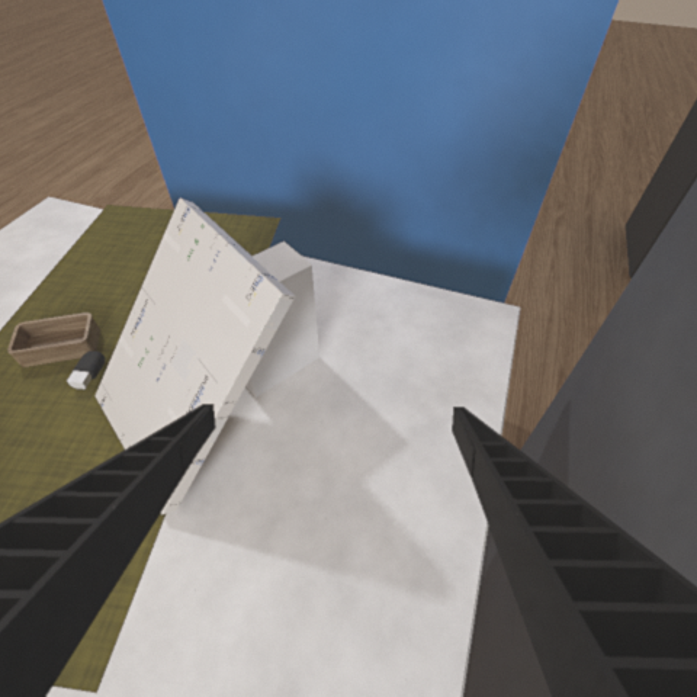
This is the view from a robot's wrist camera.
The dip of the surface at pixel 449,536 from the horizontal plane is 0°.
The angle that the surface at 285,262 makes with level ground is 0°.
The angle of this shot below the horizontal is 50°.
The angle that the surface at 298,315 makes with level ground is 90°.
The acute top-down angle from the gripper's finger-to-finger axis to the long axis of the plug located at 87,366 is 84°.
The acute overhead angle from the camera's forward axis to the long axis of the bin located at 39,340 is 77°.
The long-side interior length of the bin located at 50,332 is 3 in.
